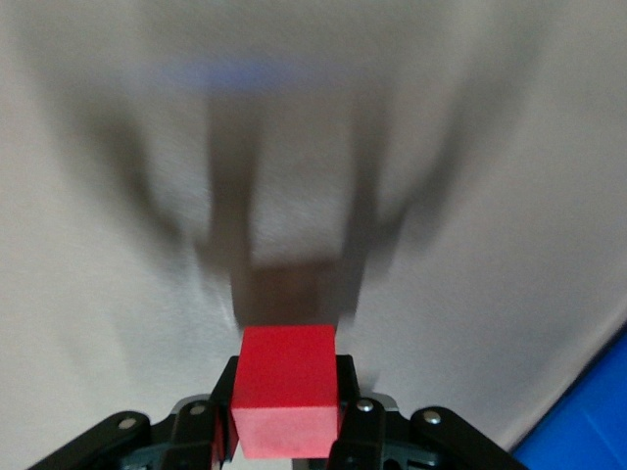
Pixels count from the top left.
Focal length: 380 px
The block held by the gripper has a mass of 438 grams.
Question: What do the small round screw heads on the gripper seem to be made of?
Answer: Shiny metal

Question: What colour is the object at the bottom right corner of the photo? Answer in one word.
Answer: Blue

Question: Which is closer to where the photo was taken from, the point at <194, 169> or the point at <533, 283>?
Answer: point at <194, 169>

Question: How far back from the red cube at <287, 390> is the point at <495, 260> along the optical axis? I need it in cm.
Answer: 4.7

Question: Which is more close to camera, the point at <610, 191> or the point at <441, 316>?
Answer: point at <610, 191>

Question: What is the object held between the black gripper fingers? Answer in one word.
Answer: Cube

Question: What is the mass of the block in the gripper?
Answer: 438 grams

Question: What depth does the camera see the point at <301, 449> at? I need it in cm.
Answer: 13.0

